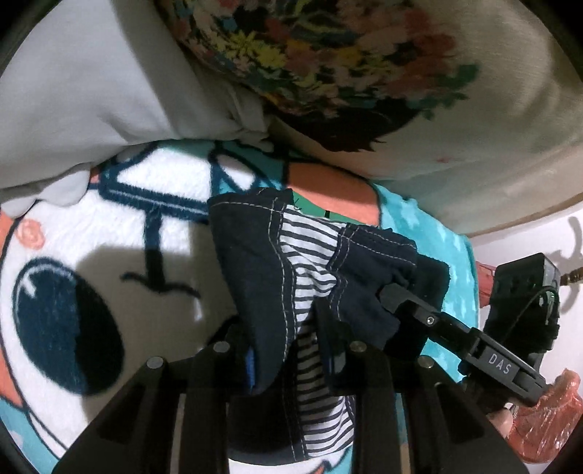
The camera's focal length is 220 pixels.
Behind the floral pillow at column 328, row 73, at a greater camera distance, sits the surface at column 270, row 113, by 7.0 centimetres.
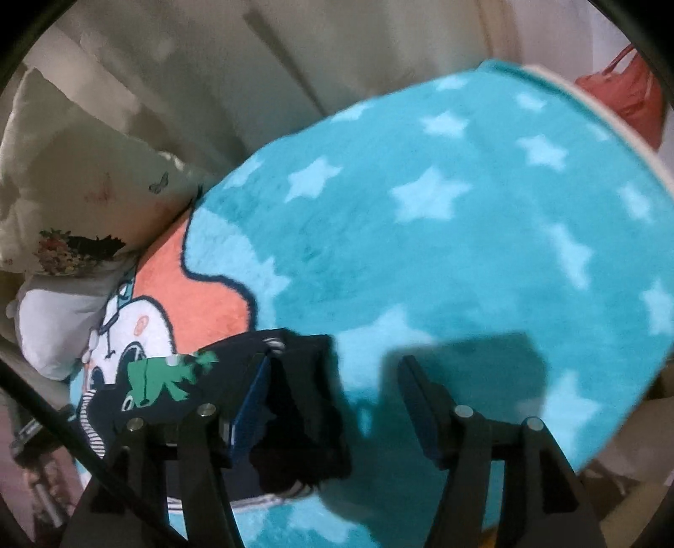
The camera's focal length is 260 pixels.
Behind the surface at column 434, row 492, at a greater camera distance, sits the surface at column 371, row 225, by 8.5 centimetres.
